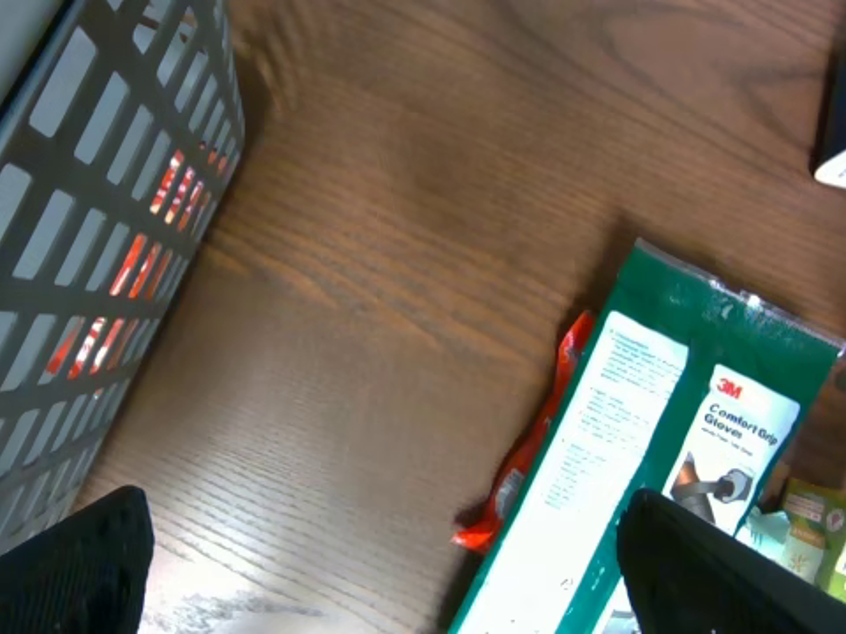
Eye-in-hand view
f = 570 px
Q1. Which way should the camera pan to push the packet at (x=704, y=368) further from the centre of the view, right or left?
A1. Left.

Q2. If the right side of the image is trimmed away right up to the gripper, is the packet at (x=704, y=368) removed?
A2. Yes.

